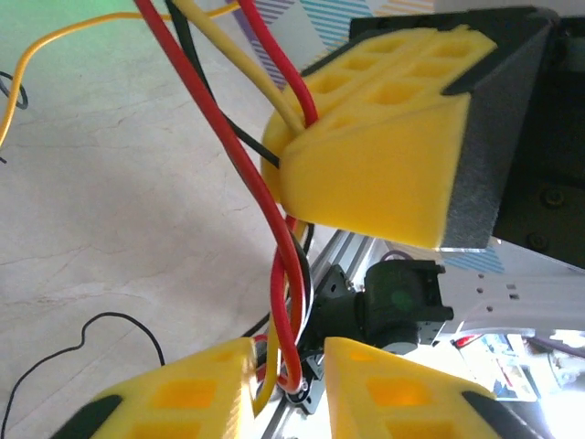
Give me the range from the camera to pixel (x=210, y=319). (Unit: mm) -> 321 mm
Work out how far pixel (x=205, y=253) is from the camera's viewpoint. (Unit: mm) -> 343 mm
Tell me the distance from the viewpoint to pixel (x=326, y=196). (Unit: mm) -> 75 mm
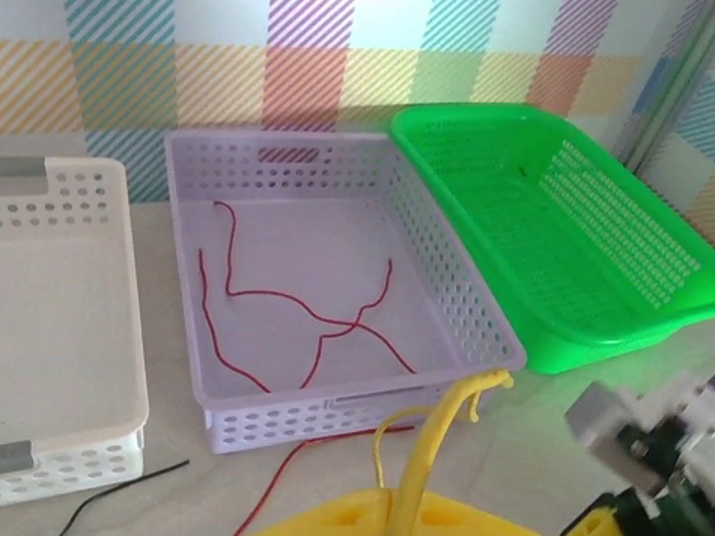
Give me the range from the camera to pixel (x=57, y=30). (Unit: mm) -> 521 mm
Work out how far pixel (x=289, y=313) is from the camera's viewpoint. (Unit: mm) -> 555 mm
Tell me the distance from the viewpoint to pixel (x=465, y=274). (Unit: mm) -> 536 mm
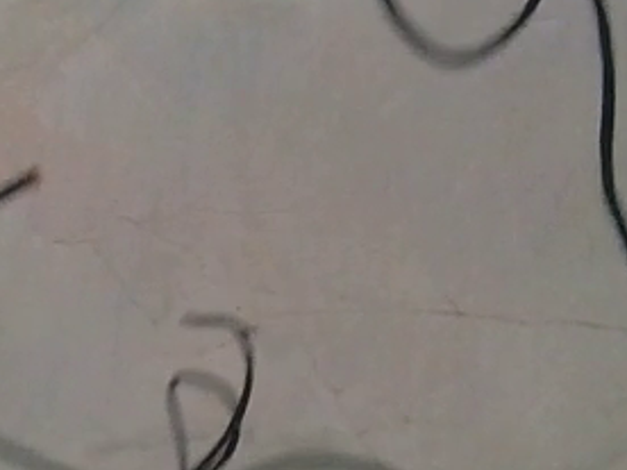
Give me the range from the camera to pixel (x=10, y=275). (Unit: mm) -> 366 mm
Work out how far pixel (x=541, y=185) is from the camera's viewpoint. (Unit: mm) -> 222 mm
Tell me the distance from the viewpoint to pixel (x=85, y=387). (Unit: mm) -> 304 mm
